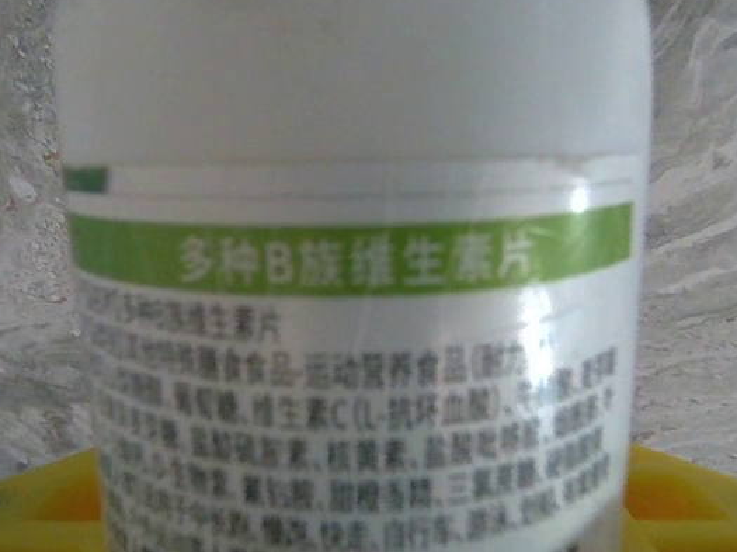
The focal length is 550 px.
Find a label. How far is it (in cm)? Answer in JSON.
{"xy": [364, 365], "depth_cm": 4.5}
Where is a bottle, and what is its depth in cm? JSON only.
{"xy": [354, 125], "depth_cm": 4.3}
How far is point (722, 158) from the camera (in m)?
0.098
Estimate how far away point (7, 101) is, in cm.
15.1
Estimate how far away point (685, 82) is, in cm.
9.2
